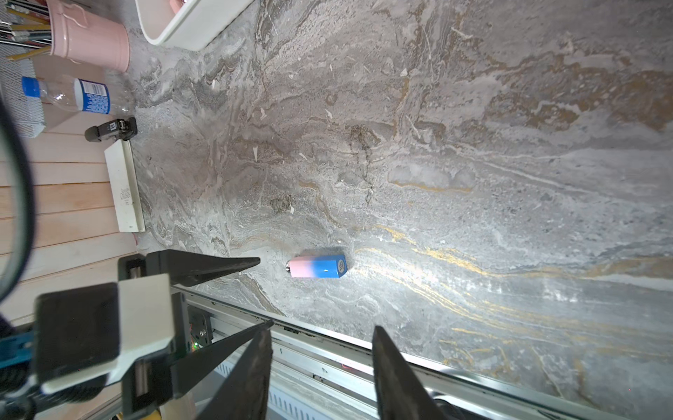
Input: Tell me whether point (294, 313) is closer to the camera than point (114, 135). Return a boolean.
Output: true
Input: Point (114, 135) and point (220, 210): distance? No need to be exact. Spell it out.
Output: forty centimetres
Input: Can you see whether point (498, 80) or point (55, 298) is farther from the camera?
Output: point (498, 80)
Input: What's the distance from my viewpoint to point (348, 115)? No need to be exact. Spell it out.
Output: twenty-four centimetres
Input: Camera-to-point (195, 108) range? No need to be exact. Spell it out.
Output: forty centimetres
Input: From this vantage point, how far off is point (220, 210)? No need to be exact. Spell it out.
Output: forty centimetres
